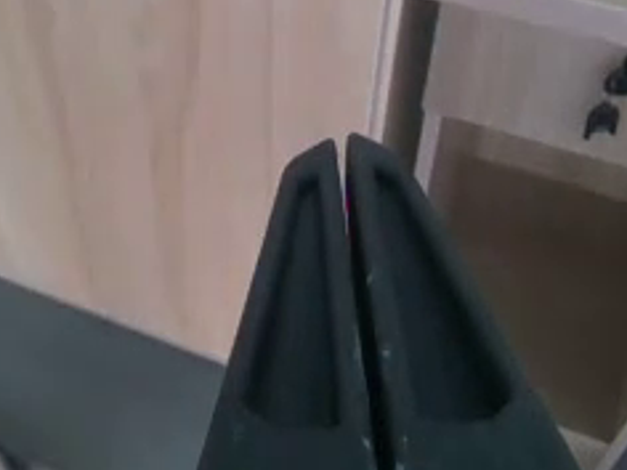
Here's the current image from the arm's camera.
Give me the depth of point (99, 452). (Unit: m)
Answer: Looks like 1.082 m.
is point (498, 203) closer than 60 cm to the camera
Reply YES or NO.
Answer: NO.
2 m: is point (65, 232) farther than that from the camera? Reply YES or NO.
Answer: NO.
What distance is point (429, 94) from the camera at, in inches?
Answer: Close to 26.3 in.
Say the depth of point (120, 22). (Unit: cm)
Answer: Approximately 69.7 cm.
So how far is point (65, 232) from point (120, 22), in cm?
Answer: That's roughly 34.6 cm.
